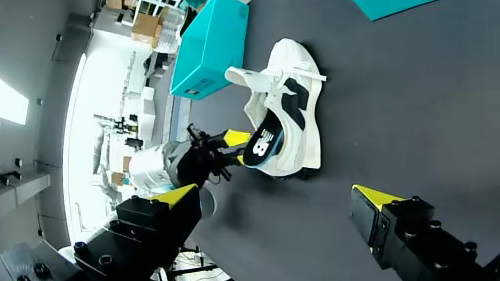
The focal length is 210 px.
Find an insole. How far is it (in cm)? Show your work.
Location: (265, 143)
Endpoints: (250, 167), (278, 121)
Size in the image = √((278 - 250)² + (167 - 121)²) = 54 px
True size ≈ 9.1 cm
Depth = focal length × true size / size in the image = 210 × 9.1 / 54 = 35.4 cm
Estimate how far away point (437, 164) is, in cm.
22.2
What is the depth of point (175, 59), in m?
1.59
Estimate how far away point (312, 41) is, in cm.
44.5
